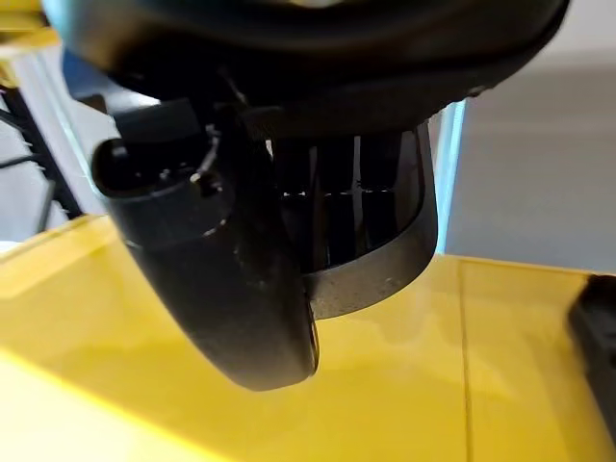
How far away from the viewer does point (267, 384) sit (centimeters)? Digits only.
9.3
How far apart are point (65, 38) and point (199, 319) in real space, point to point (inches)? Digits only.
2.3
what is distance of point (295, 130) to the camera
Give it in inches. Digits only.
2.7
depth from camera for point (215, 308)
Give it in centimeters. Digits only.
6.9
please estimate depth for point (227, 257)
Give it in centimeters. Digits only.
6.2
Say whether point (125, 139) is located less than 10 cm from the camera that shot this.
yes
